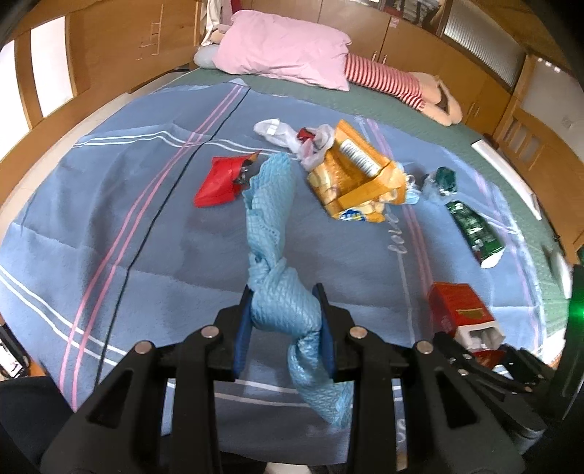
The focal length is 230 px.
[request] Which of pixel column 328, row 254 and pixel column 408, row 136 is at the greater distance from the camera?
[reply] pixel column 408, row 136
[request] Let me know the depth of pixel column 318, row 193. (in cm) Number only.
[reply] 25.8
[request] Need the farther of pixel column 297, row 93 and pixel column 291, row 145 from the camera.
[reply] pixel column 297, row 93
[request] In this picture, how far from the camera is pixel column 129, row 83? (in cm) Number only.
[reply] 42.0
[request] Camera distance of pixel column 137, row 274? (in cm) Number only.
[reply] 18.0
